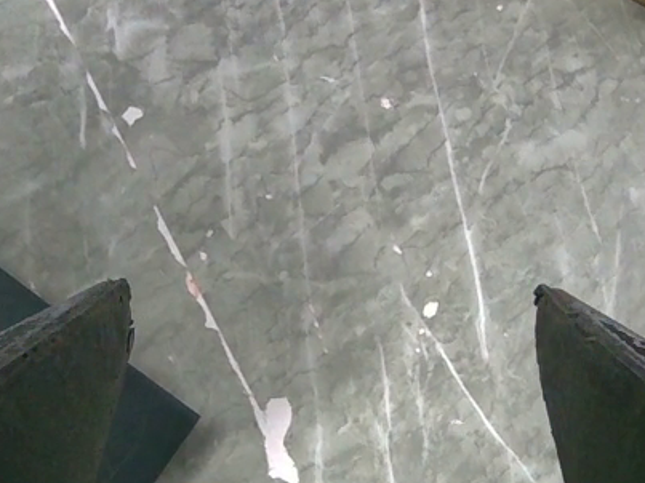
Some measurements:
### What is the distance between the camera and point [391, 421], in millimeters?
roughly 270 millimeters

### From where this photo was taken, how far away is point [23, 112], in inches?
roughly 9.9 inches

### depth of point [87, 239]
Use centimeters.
roughly 24.8 centimeters

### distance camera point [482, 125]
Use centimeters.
roughly 32.8 centimeters

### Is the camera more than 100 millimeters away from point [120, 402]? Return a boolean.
true

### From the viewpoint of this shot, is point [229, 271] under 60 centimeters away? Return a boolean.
true

